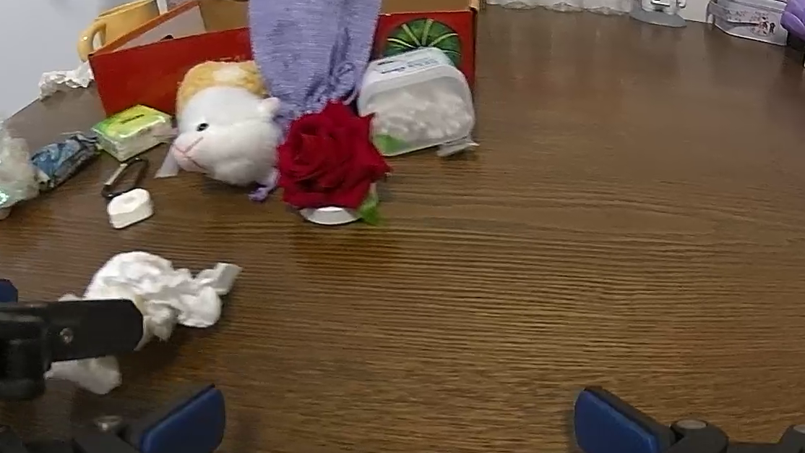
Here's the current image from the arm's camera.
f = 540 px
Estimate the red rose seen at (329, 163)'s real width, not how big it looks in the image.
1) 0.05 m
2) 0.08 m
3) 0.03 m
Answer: 1
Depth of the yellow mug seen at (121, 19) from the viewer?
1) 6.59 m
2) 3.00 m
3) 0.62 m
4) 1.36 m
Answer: 3
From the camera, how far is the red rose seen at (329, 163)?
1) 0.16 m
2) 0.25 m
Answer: 2
